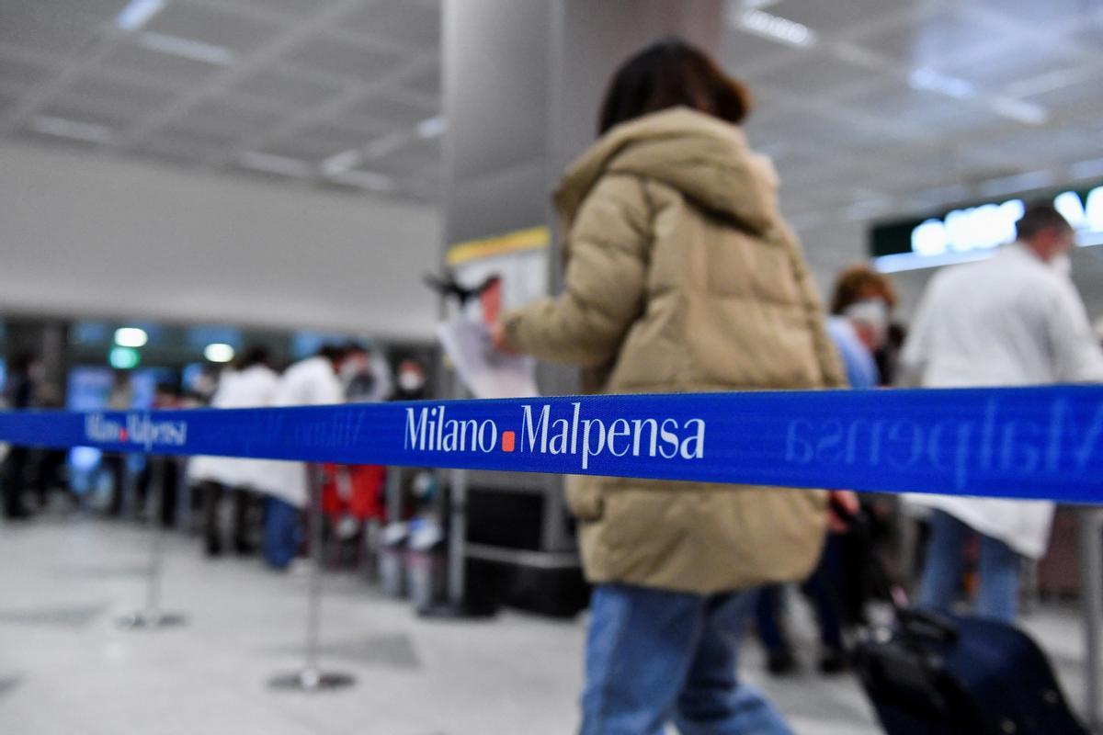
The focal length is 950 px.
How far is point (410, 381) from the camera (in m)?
6.29
